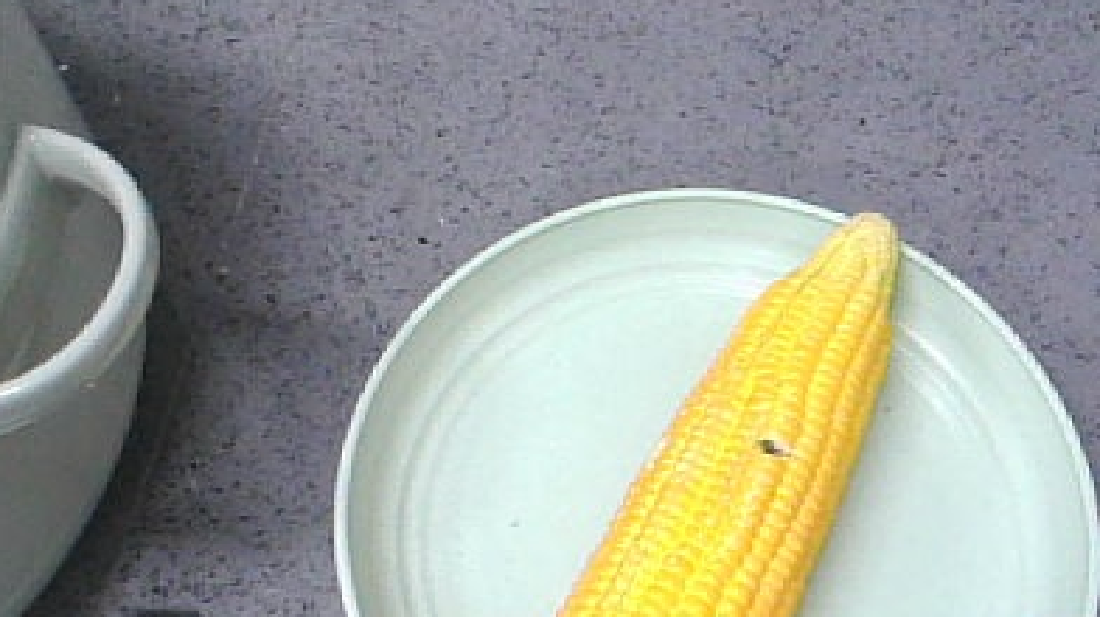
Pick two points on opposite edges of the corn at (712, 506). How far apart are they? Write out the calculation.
Physical size ~ 4.8 cm
Opposite edges: (640, 472), (818, 556)
Size in the image = sqrt((818 - 640)**2 + (556 - 472)**2) = 197 px
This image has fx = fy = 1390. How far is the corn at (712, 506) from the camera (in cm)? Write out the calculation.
Depth = focal length * physical size / size in the image = 1390 * 4.8 / 197 = 33.9 cm
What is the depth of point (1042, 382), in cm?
37.9
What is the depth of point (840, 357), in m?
0.356
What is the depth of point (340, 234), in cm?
43.1
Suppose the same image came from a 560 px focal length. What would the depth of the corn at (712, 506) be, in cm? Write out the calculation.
Depth = focal length * physical size / size in the image = 560 * 4.8 / 197 = 13.6 cm
